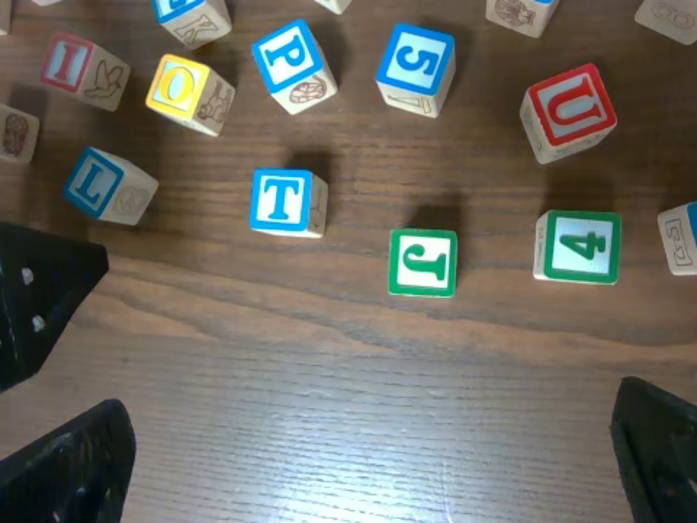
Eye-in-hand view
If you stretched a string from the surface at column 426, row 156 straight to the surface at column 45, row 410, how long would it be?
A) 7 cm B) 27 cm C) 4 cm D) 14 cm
B
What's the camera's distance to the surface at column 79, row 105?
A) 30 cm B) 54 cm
A
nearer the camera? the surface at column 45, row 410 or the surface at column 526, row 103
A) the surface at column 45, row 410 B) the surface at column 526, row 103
B
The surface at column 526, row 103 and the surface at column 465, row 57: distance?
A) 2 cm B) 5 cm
B
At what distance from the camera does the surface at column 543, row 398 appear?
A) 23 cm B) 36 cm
A
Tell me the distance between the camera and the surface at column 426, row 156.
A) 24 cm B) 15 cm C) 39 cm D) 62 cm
A
